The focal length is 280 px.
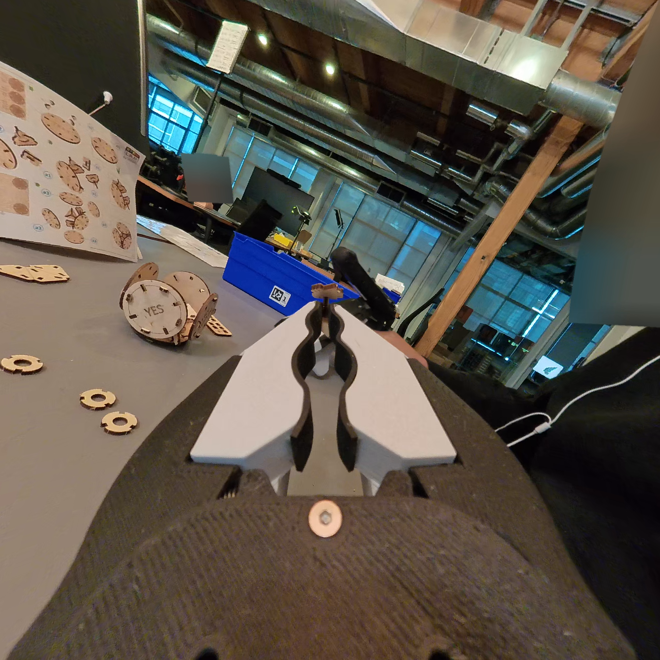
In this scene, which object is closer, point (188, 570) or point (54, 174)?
point (188, 570)

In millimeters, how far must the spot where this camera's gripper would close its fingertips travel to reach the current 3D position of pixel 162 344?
199

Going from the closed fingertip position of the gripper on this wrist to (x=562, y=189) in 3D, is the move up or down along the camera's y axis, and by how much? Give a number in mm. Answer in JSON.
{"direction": "up", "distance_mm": 1324}

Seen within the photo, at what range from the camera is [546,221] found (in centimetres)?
343.5

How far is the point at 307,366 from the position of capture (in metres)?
0.104

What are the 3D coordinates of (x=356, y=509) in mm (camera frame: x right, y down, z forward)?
(5, 33, 51)

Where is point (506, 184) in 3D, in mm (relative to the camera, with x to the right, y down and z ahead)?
(2263, -1871, 3550)

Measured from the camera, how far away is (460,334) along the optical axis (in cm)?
479.2

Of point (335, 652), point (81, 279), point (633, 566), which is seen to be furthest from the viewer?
point (81, 279)

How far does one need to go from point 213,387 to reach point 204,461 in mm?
23

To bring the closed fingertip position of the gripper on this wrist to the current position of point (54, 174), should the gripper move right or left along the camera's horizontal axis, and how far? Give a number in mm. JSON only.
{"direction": "left", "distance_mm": 311}

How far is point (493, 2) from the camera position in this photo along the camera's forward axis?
2.371 metres

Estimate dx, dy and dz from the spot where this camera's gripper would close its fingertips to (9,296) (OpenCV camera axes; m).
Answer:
(-0.256, -0.012, 0.068)

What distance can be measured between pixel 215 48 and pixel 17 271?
8.729 ft

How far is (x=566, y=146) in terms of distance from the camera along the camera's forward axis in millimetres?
2395

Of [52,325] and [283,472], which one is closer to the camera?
[283,472]

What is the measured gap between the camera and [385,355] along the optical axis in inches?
3.77

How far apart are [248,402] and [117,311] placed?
279mm

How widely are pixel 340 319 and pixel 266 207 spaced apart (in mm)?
2365

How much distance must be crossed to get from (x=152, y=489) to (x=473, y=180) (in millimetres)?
4900

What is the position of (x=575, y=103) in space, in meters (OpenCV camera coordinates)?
(1.791, -1.648, 2.019)

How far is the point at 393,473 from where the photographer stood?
0.198ft

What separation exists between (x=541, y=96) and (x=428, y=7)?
108.2 centimetres

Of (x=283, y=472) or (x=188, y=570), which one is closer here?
(x=188, y=570)

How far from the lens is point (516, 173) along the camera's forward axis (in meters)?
3.557

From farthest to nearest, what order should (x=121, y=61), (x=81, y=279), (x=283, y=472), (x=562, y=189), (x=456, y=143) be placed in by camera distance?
1. (x=456, y=143)
2. (x=562, y=189)
3. (x=121, y=61)
4. (x=81, y=279)
5. (x=283, y=472)

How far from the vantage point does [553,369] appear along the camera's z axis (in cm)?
407.8
